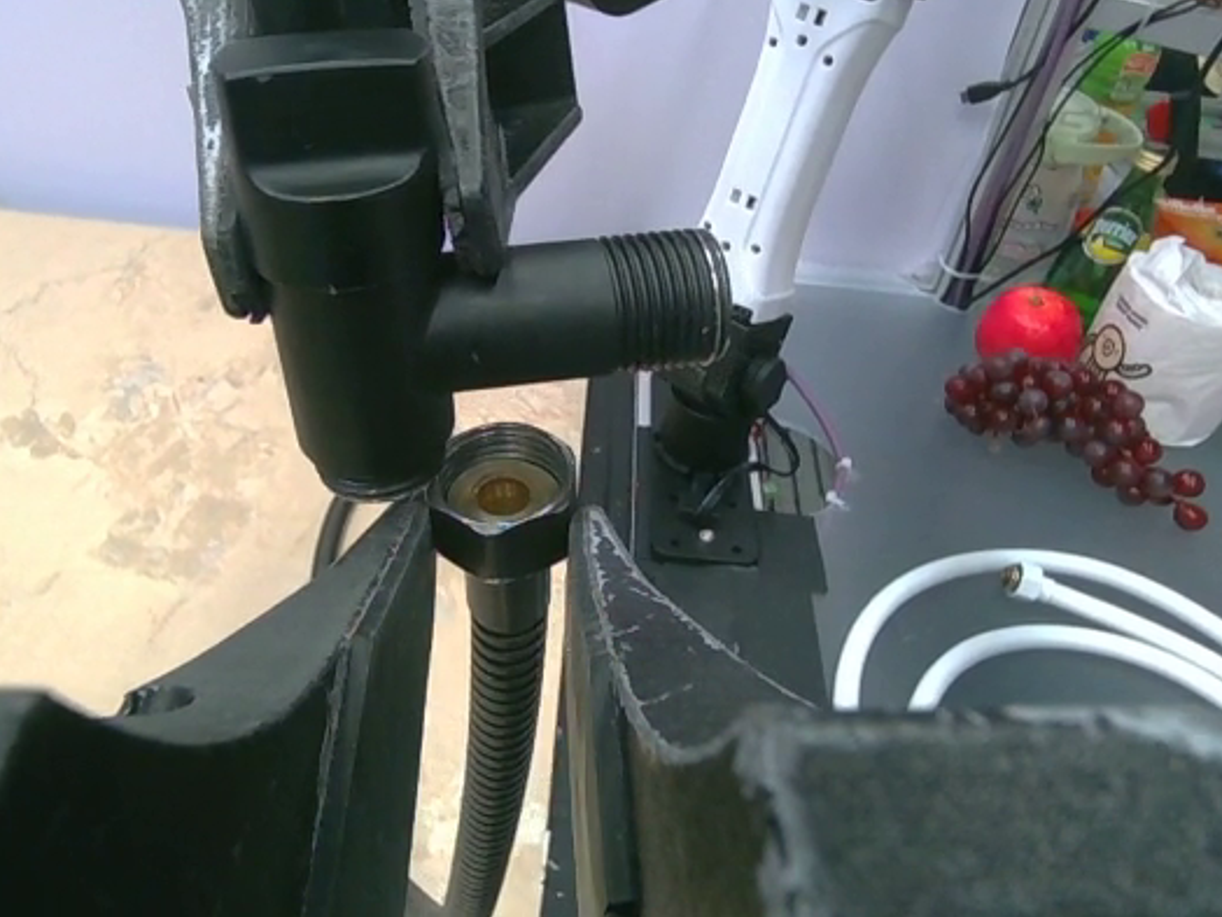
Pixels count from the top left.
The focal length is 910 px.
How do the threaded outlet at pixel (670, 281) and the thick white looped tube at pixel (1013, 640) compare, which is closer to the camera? The threaded outlet
